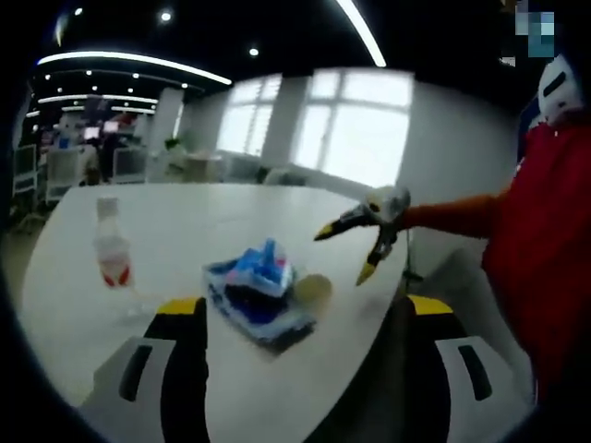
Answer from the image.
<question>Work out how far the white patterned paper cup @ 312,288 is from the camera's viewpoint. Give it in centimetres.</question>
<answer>roughly 32.4 cm</answer>
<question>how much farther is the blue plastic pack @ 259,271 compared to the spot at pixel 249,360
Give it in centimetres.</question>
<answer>roughly 10.7 cm</answer>
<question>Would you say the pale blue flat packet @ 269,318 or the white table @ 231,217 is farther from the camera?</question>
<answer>the white table</answer>
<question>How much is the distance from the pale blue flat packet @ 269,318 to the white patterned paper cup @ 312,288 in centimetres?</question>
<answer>roughly 9.2 cm</answer>
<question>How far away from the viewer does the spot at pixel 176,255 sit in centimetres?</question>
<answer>roughly 36.6 cm</answer>
